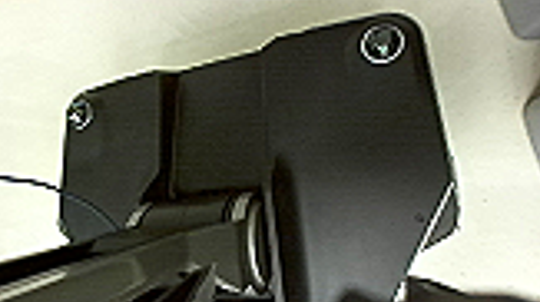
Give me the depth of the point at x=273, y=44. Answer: 458mm
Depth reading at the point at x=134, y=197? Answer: 502mm
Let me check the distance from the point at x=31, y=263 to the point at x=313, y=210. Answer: 294mm
